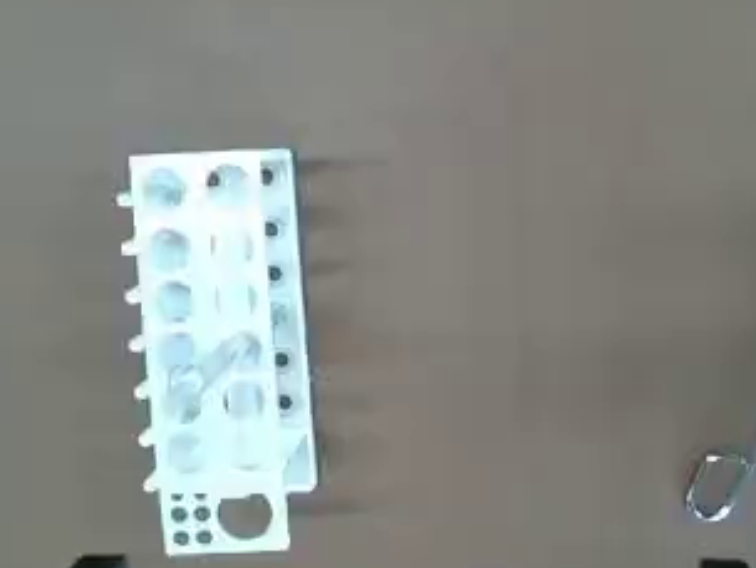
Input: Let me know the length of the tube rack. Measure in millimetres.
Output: 220 millimetres
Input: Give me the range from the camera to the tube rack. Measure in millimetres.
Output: 520 millimetres
